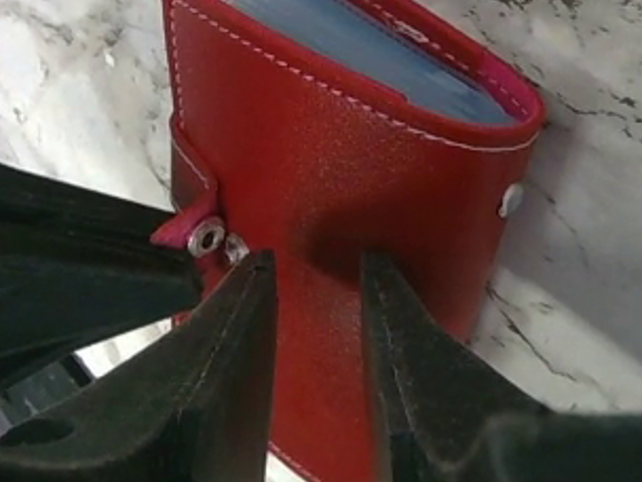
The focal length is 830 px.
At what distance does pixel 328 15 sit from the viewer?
0.149 m

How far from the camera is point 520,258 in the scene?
0.497ft

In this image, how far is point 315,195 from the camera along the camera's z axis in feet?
0.483

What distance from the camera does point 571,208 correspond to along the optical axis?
0.451 feet

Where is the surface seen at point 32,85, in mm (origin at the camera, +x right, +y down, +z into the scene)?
(-107, -58, 306)

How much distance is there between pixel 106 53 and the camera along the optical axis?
250 mm

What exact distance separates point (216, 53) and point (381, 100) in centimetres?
3.6

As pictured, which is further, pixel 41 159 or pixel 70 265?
pixel 41 159

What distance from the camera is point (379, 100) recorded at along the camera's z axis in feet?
0.425

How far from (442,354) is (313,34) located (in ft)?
0.236

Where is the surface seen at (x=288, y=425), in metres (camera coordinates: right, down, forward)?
(-0.007, 0.041, 0.189)

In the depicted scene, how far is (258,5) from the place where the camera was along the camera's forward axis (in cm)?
15.1

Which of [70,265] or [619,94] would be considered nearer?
[619,94]

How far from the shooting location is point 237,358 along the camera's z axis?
0.368 feet

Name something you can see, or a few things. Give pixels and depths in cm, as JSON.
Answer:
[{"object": "matching stud", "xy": [514, 201], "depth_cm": 13.7}]

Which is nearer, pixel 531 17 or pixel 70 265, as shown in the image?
pixel 531 17

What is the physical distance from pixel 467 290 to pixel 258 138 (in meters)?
0.047

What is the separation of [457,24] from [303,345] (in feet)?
0.235
